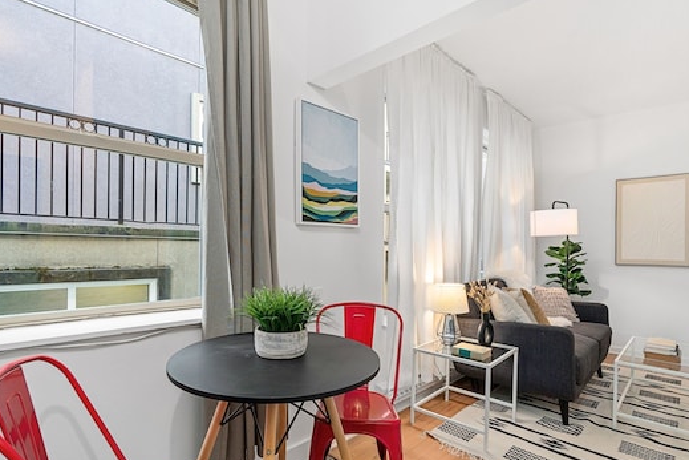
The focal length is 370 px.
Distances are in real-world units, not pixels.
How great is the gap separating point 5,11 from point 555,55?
3.42 metres

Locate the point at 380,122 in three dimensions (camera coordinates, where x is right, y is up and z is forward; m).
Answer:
(0.25, 0.73, 2.58)

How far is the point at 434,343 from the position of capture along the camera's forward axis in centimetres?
271

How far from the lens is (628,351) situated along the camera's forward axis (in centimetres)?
272

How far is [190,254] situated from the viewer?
190 cm

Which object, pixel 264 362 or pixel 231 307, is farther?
pixel 231 307

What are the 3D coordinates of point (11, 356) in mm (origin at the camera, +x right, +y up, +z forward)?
(-1095, -420, 1224)

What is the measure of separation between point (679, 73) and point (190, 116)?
4.08 m

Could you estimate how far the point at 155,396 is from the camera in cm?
152

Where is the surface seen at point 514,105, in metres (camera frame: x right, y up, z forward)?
(1.92, 1.39, 4.18)

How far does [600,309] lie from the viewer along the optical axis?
3364 millimetres

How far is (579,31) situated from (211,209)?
2832 mm

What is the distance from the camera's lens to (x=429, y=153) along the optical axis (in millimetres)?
2925

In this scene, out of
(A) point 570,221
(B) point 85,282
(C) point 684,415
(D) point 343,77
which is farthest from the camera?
(A) point 570,221

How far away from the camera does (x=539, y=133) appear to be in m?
4.82

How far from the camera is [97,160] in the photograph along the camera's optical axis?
64.3 inches

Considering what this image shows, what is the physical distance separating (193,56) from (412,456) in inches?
96.8

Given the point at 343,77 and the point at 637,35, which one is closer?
the point at 343,77

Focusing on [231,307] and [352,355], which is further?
[231,307]

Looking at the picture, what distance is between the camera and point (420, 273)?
9.14 feet

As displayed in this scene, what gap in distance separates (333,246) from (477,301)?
1144mm

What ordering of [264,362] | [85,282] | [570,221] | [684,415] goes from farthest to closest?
[570,221]
[684,415]
[85,282]
[264,362]

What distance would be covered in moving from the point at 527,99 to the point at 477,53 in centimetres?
122
